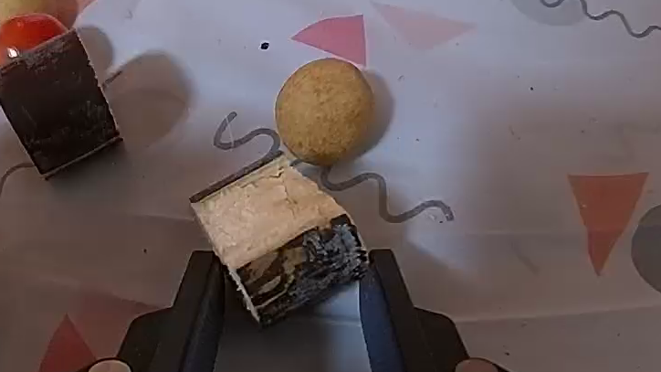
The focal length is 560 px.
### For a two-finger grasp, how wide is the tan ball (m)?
Around 0.027 meters

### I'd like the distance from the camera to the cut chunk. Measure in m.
Around 0.107 meters

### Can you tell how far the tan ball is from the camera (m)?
Around 0.139 meters

